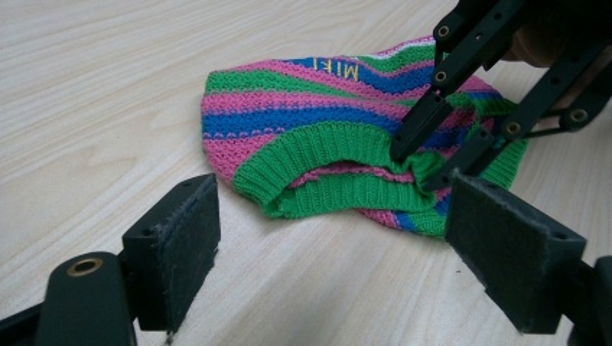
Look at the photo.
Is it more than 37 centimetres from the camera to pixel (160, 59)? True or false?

false

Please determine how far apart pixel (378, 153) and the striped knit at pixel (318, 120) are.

around 3.6 centimetres

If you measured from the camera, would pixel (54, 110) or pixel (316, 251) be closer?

pixel (316, 251)

